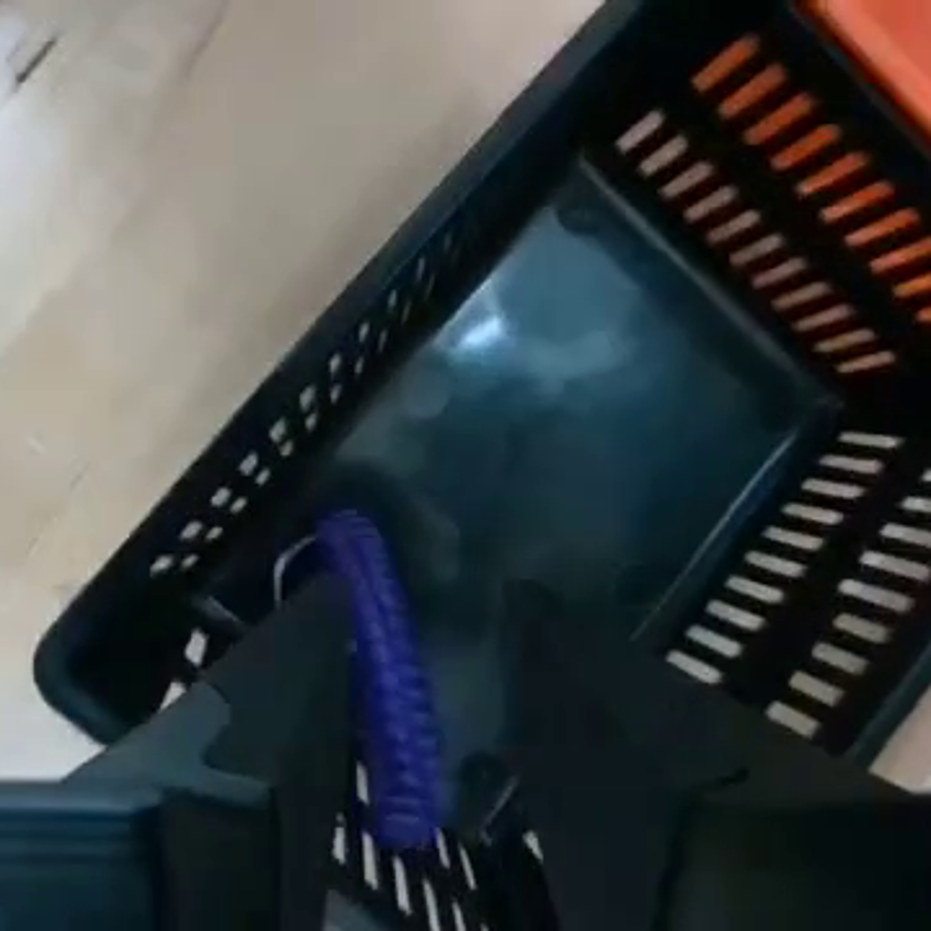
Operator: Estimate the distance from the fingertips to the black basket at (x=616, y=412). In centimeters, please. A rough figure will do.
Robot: That's about 8 centimeters.
